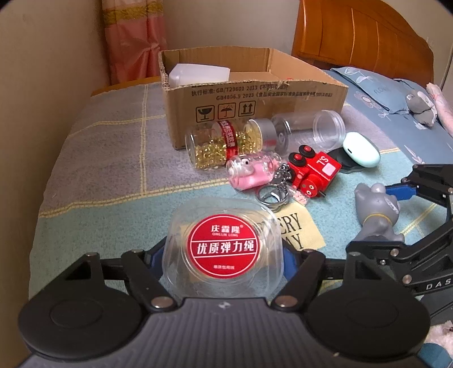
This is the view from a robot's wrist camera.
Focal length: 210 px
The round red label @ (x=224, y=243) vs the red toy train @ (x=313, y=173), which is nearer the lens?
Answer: That would be the round red label.
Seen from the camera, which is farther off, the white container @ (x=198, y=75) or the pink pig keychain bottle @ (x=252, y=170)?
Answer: The white container, I'd say.
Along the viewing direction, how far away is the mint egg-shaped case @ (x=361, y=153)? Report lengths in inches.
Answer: Maybe 8.4 inches.
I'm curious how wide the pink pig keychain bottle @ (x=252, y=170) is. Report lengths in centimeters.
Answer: Around 3.1 centimeters across.
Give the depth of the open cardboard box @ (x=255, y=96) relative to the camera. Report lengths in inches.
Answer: I'd say 8.3 inches.
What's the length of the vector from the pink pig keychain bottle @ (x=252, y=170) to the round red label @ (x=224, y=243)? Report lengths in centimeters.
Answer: Roughly 9.3 centimeters in a straight line.
